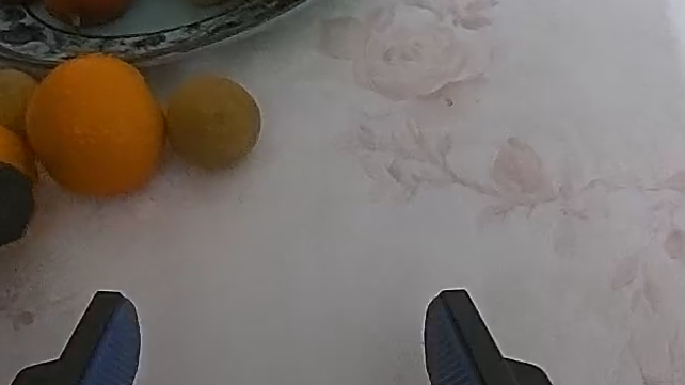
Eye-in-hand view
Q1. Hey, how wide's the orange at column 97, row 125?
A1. 3.2cm

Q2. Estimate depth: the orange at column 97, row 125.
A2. 14.9cm

